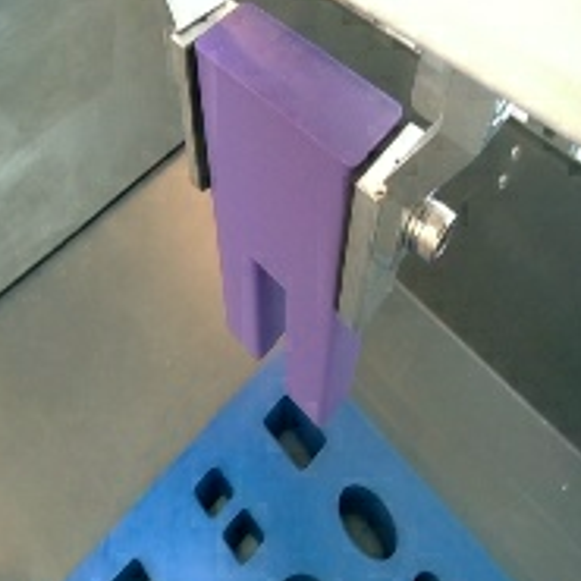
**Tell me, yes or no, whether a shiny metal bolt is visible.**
Yes, a shiny metal bolt is visible.

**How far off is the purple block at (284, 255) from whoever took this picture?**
14.0 cm

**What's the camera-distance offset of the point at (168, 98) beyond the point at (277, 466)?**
25.5 cm

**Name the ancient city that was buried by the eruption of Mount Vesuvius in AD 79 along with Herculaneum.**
Pompeii

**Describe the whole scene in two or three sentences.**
A purple block with a notch cut into its lower end is held between two metal gripper fingers. Below it is a blue board with square, rectangular and rounded holes. The surroundings are plain grey and brownish surfaces.

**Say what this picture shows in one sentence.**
The picture shows a gripper holding a notched purple block above a blue board with holes in it.

